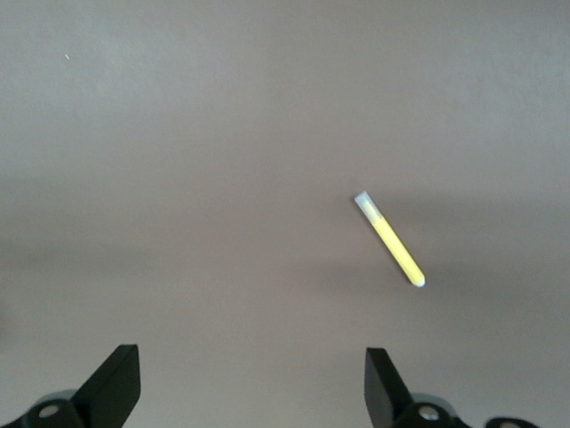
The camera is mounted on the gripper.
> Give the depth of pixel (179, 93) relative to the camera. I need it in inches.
16 in.
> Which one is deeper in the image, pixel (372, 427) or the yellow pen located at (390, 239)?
Pixel (372, 427).
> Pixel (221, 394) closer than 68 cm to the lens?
Yes.
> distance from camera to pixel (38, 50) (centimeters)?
41 cm.
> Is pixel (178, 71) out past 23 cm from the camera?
Yes.
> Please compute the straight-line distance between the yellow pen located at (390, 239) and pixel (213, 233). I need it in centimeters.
21 cm.
